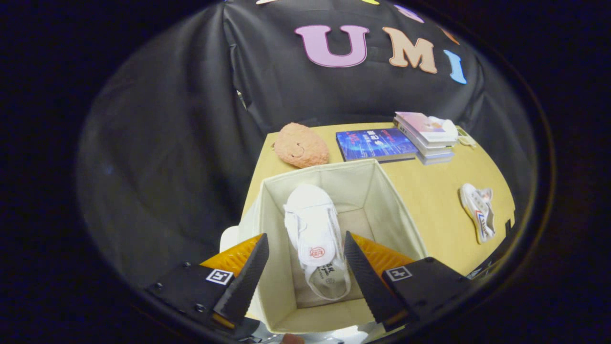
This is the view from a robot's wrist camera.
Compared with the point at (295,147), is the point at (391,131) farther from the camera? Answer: Yes.
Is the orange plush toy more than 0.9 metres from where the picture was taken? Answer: No.
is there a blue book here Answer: Yes.
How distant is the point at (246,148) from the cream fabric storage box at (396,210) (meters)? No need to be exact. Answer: About 0.69 metres.
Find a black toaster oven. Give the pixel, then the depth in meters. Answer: Can't see any black toaster oven.
